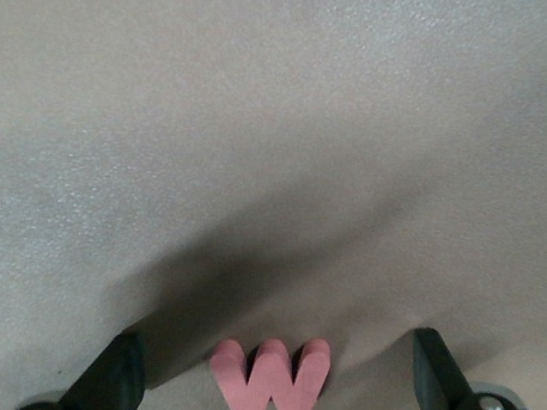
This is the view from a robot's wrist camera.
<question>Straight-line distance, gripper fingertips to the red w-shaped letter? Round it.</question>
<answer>Around 3 cm, I'd say.</answer>
